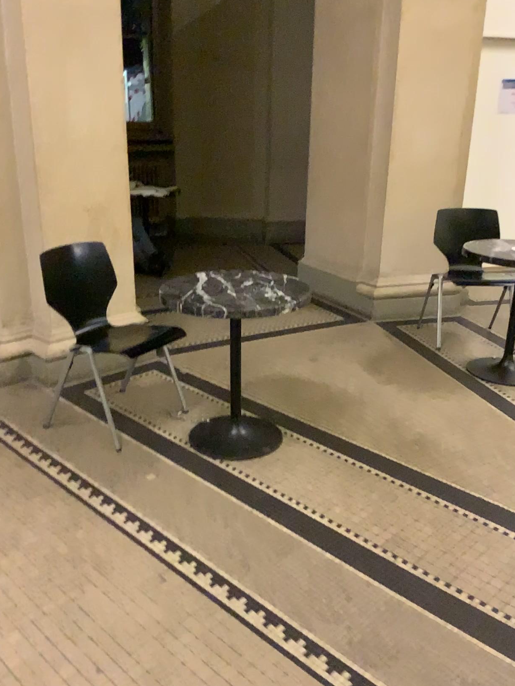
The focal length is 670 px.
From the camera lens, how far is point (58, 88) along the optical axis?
3331 millimetres

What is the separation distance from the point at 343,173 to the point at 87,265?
2.53m

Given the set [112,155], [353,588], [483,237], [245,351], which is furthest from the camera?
[483,237]

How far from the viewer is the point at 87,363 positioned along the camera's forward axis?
3716mm

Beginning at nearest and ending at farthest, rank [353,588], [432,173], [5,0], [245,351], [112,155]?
[353,588] → [5,0] → [112,155] → [245,351] → [432,173]

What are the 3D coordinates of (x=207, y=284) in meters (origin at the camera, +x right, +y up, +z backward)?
(-0.21, 0.25, -2.84)

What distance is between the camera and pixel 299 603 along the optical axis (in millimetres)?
2053

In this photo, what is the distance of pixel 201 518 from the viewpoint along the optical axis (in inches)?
97.4

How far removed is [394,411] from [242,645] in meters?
1.72

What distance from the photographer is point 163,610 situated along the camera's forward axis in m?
2.02

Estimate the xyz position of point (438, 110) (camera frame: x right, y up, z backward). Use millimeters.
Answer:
(1255, 1609, -4673)

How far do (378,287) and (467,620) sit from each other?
10.4ft

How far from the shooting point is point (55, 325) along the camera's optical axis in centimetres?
373

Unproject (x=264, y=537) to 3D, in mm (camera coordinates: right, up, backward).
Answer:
(25, -686, -2367)

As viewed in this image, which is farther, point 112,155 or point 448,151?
point 448,151

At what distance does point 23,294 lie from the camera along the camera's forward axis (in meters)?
3.67

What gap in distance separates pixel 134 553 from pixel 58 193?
6.63 ft

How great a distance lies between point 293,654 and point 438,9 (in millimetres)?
4081

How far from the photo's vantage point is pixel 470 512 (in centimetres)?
253

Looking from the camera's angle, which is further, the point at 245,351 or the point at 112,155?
the point at 245,351

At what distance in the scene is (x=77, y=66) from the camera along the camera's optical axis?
3.37 metres

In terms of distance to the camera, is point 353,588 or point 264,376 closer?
point 353,588

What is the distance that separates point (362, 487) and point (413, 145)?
9.20 feet
